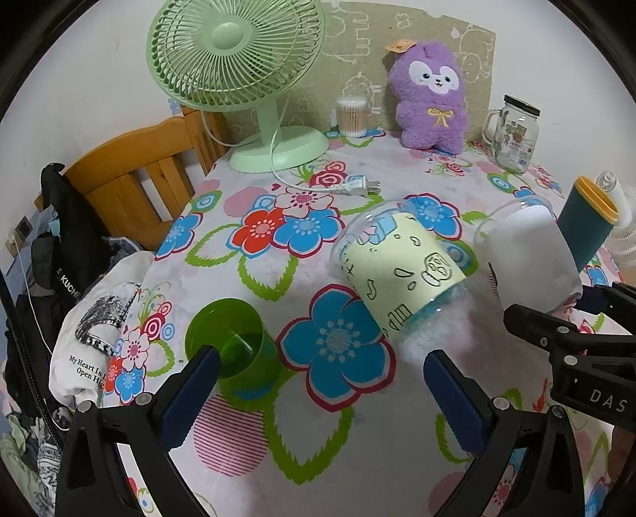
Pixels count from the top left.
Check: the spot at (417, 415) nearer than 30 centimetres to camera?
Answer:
yes
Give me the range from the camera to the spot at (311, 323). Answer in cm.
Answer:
18.2 centimetres
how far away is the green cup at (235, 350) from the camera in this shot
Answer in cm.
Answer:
17.0 centimetres
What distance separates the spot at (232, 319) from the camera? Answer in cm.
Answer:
15.9 centimetres
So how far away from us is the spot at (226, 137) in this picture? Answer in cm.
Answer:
42.0 centimetres
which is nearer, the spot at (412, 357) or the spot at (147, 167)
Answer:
the spot at (412, 357)
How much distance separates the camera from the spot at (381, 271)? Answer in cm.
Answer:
13.5 centimetres
